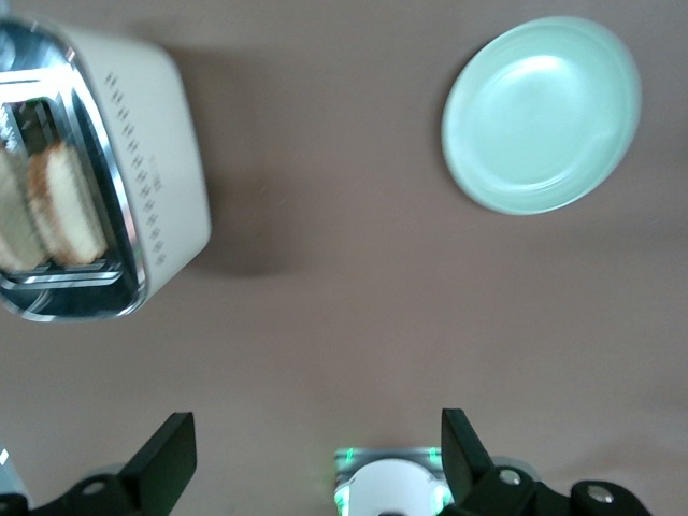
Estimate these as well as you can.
Measure the bread slice at (60, 201) for me, longest side. Roughly is fine. It comes to about 9 cm.
To grasp the bread slice at (60, 201), what opening width is needed? Roughly is fine. 5 cm wide.
What is the depth value of the toaster at (99, 94)? Roughly is fine. Roughly 32 cm from the viewpoint.
Please report the distance between the lens and the bread slice at (60, 201). Roughly is fine. Its depth is about 31 cm.
